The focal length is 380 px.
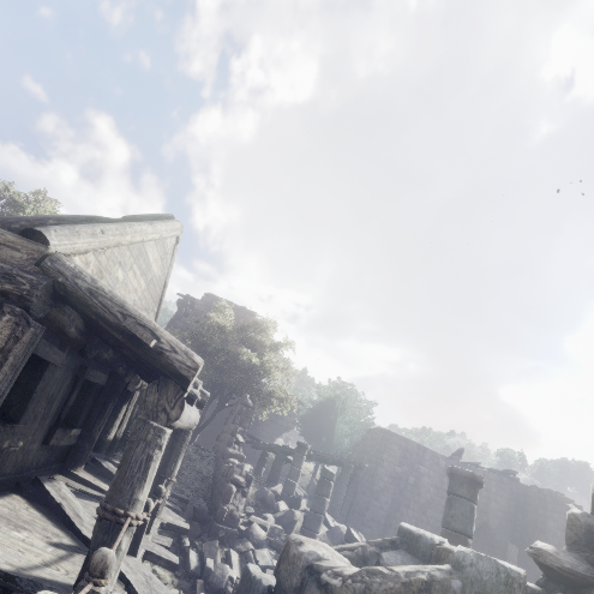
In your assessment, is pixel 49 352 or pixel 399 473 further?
pixel 399 473

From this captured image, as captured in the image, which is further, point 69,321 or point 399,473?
point 399,473

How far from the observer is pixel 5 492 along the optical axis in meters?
5.96

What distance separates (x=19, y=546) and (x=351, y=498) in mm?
24072

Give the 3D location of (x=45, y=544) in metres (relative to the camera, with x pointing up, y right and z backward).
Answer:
(-3.06, -3.11, -4.92)

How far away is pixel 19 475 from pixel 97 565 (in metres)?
4.35

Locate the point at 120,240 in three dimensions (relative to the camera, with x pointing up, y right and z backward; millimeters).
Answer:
(1012, -3152, -7005)

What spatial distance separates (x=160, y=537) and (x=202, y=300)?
22.7 m

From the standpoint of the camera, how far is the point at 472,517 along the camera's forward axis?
622 cm

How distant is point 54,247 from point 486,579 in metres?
5.91

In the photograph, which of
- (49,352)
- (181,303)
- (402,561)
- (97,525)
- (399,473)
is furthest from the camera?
(181,303)

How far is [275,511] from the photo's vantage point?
14.1 m

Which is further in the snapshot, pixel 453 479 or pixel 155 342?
pixel 453 479

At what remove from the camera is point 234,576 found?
8462 millimetres

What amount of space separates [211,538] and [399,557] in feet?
26.7

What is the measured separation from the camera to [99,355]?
781cm

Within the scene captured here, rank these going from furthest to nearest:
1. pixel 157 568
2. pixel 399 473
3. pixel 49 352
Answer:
pixel 399 473
pixel 157 568
pixel 49 352

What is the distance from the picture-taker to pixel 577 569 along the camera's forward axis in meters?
3.57

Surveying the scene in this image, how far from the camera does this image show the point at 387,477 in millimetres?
22479

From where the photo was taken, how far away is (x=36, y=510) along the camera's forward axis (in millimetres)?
5833

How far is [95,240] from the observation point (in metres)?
6.20

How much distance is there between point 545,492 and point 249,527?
21.1 m

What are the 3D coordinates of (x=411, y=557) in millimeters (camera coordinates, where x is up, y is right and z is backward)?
(-2389, 1052, -3518)
